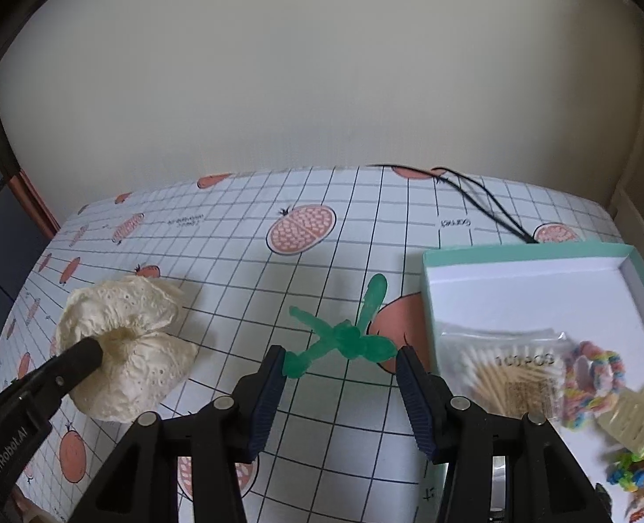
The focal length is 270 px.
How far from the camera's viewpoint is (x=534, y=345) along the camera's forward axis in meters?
0.114

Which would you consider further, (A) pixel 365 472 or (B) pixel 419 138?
(B) pixel 419 138

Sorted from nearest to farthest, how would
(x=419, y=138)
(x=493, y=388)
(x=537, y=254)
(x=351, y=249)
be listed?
(x=493, y=388) < (x=537, y=254) < (x=351, y=249) < (x=419, y=138)

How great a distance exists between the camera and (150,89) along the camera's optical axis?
0.346 meters

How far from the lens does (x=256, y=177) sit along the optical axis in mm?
342

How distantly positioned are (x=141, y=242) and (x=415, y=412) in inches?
14.88

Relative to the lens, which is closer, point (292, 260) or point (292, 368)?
point (292, 368)

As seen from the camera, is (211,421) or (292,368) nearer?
(211,421)

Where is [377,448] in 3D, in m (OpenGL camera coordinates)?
(0.030, -0.104, -0.122)

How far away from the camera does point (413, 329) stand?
0.167 metres

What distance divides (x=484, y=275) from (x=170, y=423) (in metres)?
0.204

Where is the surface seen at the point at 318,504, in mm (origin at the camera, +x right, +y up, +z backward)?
(-5, -134, -105)

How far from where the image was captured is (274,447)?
0.133m

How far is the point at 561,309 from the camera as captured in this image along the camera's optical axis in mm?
139

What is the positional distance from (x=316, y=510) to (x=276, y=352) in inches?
3.99

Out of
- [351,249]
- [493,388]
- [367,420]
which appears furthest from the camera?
[351,249]

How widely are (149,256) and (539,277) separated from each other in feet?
1.324

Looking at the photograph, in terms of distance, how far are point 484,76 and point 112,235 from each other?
597mm

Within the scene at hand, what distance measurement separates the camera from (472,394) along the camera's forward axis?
0.109 meters

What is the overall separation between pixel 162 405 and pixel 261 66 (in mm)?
407

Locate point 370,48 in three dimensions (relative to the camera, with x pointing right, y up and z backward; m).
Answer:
(0.054, 0.263, -0.251)

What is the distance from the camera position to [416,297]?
182 mm

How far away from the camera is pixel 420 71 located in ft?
0.838
